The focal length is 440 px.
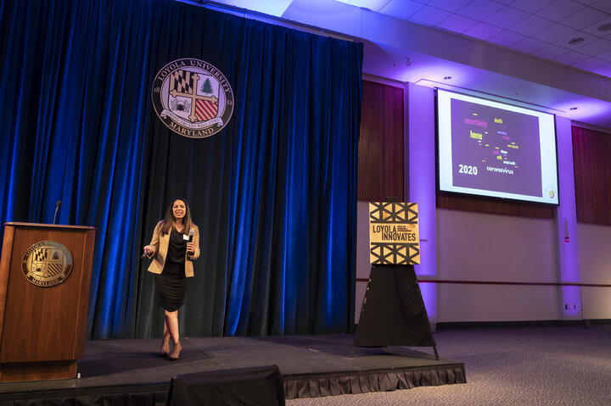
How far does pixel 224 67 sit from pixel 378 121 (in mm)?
2583

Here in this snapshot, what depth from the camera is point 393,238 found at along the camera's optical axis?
12.1 ft

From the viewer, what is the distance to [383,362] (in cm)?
341

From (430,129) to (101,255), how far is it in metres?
5.04

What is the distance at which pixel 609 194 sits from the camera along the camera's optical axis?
339 inches

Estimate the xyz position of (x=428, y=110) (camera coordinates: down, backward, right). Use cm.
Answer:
(-147, -702, 196)

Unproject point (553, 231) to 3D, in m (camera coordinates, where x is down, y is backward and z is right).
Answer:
(0.52, -8.01, 4.50)

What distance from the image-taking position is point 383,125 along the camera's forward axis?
6789 millimetres

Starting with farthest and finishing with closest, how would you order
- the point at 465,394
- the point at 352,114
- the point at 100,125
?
1. the point at 352,114
2. the point at 100,125
3. the point at 465,394

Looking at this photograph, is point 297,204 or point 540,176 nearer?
point 297,204

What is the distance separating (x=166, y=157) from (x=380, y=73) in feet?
11.9

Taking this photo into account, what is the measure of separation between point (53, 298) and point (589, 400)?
3.51 meters

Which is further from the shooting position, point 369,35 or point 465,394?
point 369,35

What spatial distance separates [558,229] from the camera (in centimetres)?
793

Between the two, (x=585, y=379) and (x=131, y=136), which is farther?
(x=131, y=136)

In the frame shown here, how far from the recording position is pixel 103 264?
4406 millimetres

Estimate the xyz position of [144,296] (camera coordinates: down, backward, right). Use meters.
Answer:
(0.96, -4.56, -1.66)

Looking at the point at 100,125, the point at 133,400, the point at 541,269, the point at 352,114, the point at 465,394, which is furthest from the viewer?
the point at 541,269

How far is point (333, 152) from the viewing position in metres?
5.67

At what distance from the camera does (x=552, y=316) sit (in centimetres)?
775

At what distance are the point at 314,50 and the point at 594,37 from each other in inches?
167

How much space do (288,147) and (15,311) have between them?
3.52 m

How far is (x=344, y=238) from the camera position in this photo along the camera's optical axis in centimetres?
557
